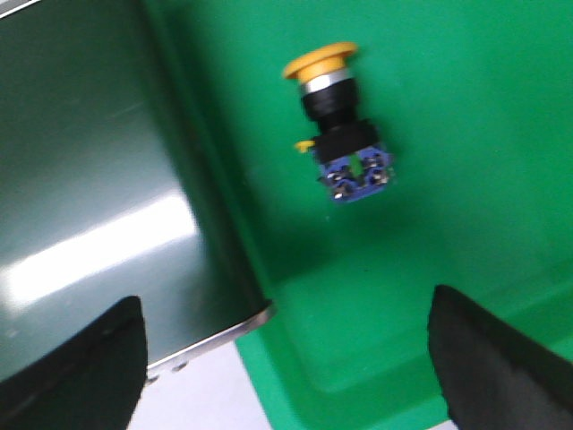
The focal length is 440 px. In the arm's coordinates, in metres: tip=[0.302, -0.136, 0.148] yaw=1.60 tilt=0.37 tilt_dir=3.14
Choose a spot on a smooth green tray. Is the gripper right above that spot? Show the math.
Smooth green tray: pixel (466, 82)
Where the gripper would land: (290, 264)
Offset right in the picture ≈ 0.102 m
Offset up in the picture ≈ 0.099 m
Picture right, in the arm's axes = (cos(yaw), sin(yaw)) = (cos(1.60), sin(1.60)) = (-0.029, 1.000)
Picture up, in the arm's axes = (-sin(yaw), cos(yaw)) = (-1.000, -0.029)
Move = offset right × picture right + offset up × picture up = 0.102 × (-0.029, 1.000) + 0.099 × (-1.000, -0.029) = (-0.102, 0.099) m
Goal = tip + move = (0.302, -0.136) + (-0.102, 0.099) = (0.200, -0.037) m
Distance to move = √((-0.102)² + 0.099²) = 0.142 m
Lined up (within 0.02 m)? 0.142 ≥ 0.02, so no
